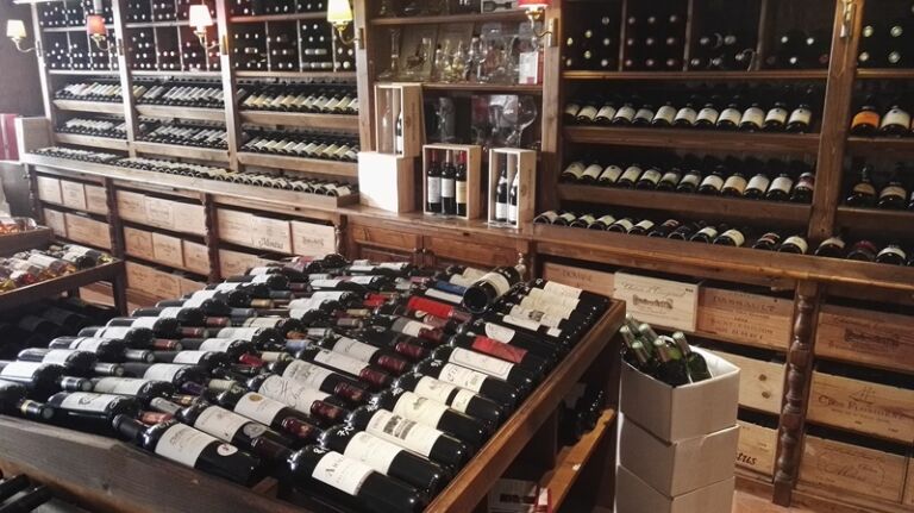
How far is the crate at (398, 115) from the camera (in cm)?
340.0
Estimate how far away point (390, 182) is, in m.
3.504
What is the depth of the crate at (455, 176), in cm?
338.4
